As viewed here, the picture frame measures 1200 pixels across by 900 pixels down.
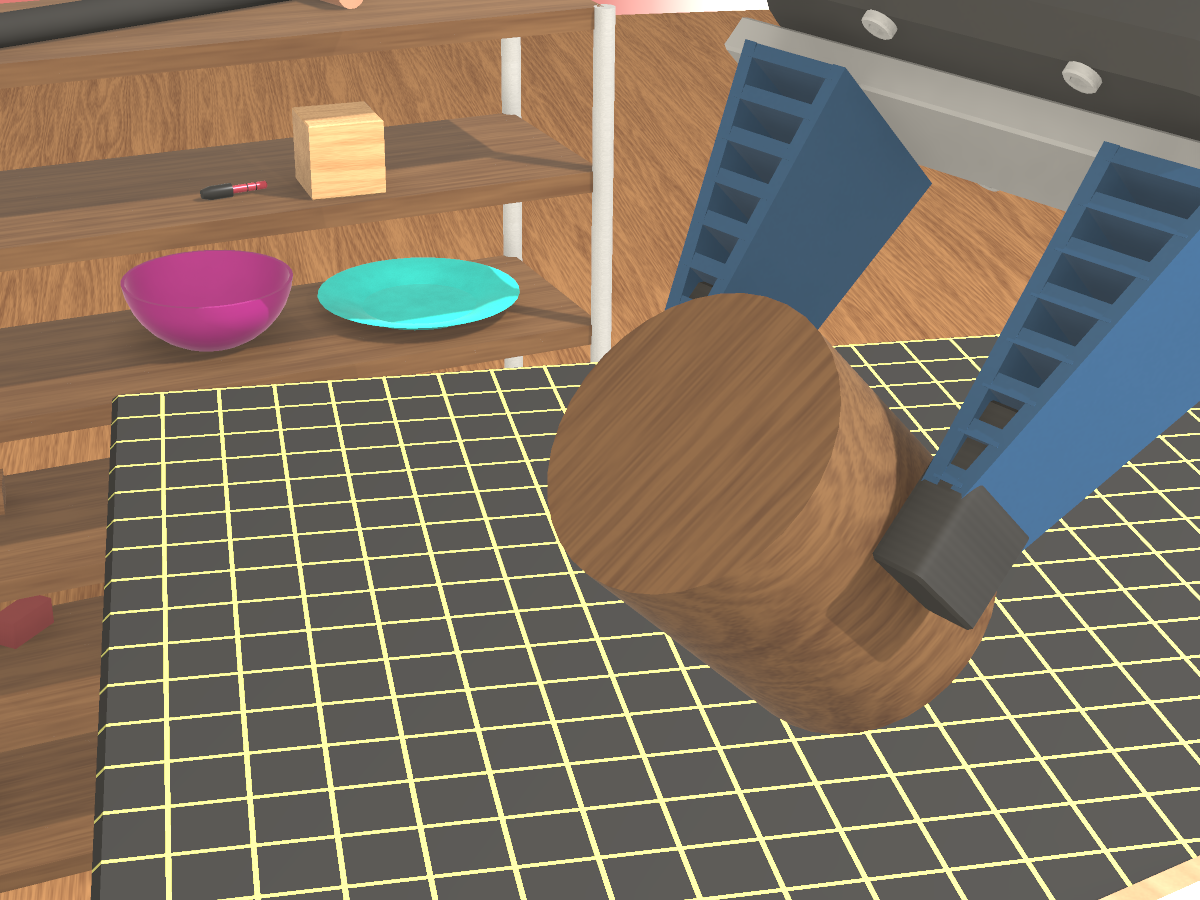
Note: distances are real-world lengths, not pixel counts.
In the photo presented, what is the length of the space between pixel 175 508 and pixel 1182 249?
13.66 inches

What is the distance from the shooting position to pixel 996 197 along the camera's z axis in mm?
3471

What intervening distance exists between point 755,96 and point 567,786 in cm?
17.9

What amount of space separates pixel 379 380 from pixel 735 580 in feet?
1.254

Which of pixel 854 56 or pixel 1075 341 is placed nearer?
pixel 1075 341

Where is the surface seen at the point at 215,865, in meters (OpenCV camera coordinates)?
(-0.075, 0.081, 0.392)

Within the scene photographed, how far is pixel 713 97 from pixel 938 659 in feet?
12.650

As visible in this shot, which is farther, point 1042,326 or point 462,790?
point 462,790

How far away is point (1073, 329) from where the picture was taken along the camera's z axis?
25.1 centimetres

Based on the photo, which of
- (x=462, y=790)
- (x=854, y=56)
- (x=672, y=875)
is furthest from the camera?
(x=462, y=790)

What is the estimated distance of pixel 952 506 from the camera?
24.5cm

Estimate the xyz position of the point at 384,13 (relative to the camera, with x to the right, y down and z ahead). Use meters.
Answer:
(-0.171, -0.346, 1.591)

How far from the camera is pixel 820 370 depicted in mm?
245

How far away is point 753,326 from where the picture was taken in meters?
0.254

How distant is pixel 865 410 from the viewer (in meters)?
0.248

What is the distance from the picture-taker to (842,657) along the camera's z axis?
0.848ft

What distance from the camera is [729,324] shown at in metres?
0.256

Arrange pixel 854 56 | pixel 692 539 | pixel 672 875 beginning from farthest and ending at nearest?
pixel 672 875, pixel 854 56, pixel 692 539

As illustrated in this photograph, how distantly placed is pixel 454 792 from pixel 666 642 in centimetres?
7.7

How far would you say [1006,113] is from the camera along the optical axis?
0.267m

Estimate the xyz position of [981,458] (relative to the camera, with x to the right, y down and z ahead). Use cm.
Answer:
(4.7, 0.1, 24.5)

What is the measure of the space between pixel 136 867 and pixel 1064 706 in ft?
0.667
